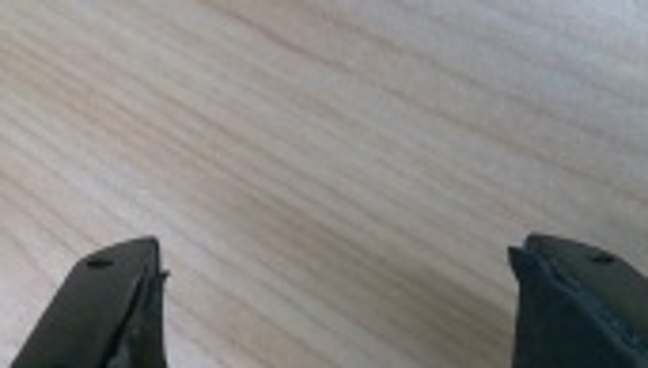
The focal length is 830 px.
- How far back from the lens is pixel (346, 149)? Measure in cm.
- It's 13 cm away.
- Estimate how far from the lens pixel (486, 5) is. Measure in cm.
- Approximately 13 cm.
- Camera-to-pixel (145, 229) range? Measure in cm.
- 13 cm.
- Please tell me the depth of pixel (39, 244) as seen from the camera. Measure in cm.
- That's 13 cm.
